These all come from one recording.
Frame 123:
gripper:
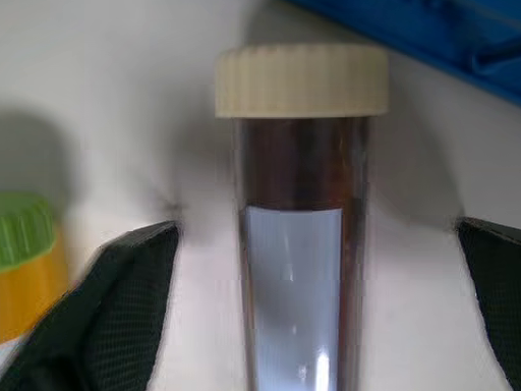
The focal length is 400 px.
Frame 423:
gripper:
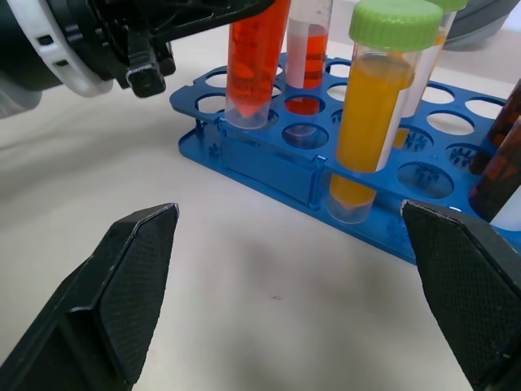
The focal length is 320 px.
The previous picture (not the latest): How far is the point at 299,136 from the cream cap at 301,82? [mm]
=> Just about 10 mm.
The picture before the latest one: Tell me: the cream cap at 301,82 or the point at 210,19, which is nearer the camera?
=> The cream cap at 301,82 is nearer the lens.
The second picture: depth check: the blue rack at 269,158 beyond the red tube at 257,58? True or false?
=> True.
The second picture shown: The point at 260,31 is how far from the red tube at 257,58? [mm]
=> Around 15 mm, point to point.
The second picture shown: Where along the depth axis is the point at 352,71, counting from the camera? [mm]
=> 152 mm or so.
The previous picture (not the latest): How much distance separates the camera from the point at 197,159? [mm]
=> It's roughly 106 mm from the lens.
